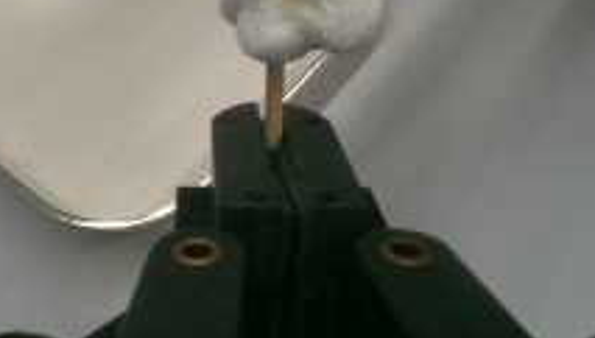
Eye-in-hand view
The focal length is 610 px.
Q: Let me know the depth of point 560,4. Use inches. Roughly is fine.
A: 10
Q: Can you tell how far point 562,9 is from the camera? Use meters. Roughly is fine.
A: 0.24
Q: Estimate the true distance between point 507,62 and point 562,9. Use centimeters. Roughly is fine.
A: 4
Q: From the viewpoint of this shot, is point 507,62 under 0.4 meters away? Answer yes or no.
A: yes
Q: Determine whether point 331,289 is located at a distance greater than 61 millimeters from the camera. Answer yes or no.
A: yes
